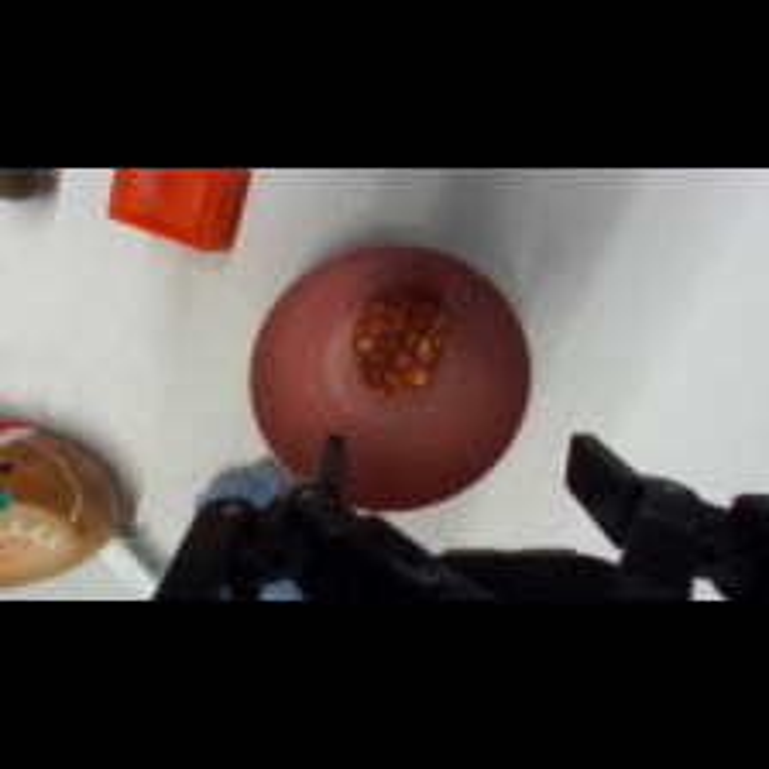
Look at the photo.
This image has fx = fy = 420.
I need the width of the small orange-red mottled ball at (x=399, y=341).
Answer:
roughly 6.2 centimetres
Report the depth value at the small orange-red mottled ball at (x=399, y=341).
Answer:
roughly 28.2 centimetres
